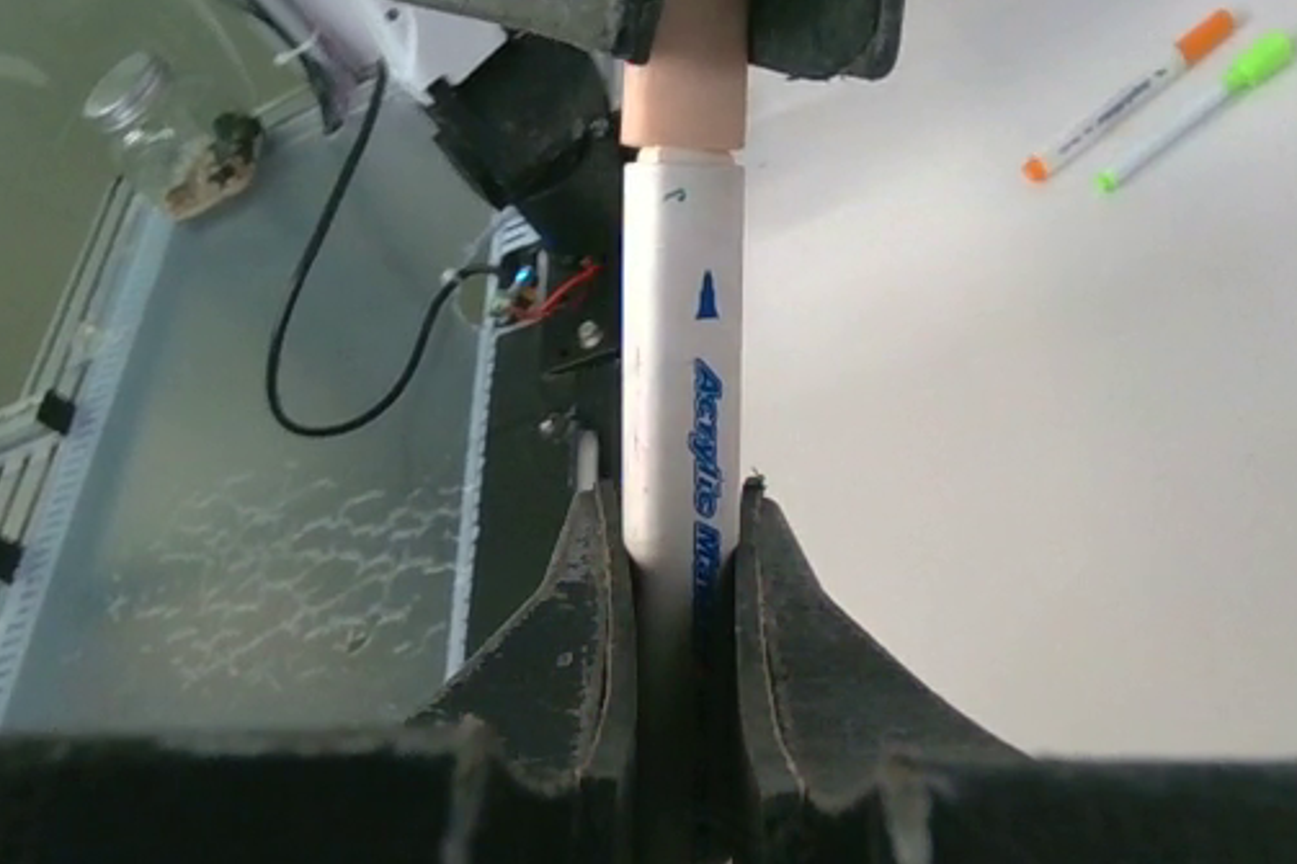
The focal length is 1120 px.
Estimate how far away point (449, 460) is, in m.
0.610
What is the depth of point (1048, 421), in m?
0.462
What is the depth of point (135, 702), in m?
0.616
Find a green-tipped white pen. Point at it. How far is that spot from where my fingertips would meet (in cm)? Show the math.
Where the fingertips would meet: pixel (693, 516), depth ≈ 14.9 cm
Green-tipped white pen: pixel (1254, 68), depth ≈ 50.2 cm
Forward = object depth - fingertip depth = 50.2 - 14.9 = 35.3 cm
Right of the fingertips ≈ 25.1 cm
Down from the fingertips ≈ -16.3 cm
Distance = √(forward² + right² + down²) = √(35.3² + 25.1² + (-16.3)²) = 46.3 cm
